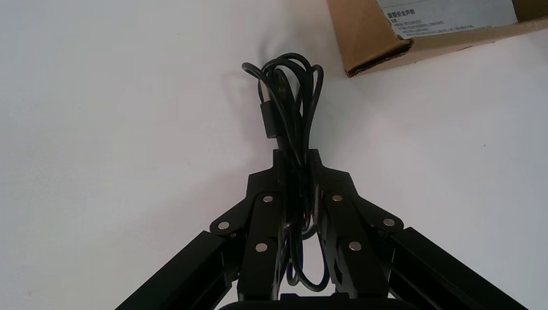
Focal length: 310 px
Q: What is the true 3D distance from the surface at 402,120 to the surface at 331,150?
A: About 6.8 centimetres
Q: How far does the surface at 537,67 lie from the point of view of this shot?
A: About 30.3 centimetres
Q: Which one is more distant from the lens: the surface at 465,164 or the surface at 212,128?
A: The surface at 465,164
